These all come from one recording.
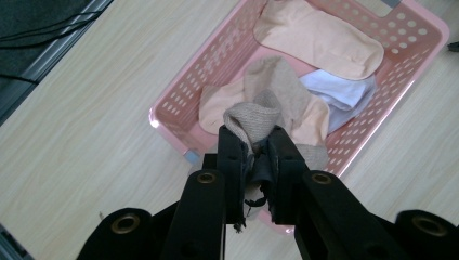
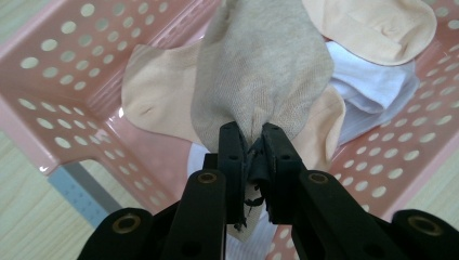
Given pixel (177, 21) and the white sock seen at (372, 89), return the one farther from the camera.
Pixel (177, 21)
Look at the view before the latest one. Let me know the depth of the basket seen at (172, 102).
29.5cm
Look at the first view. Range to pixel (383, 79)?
32.3cm
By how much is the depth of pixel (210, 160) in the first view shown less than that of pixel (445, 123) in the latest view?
4.6cm
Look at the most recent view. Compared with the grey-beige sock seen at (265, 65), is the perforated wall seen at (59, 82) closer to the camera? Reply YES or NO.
NO
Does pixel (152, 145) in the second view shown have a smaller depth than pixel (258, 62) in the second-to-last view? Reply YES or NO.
YES
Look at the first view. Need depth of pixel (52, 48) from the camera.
109.3cm
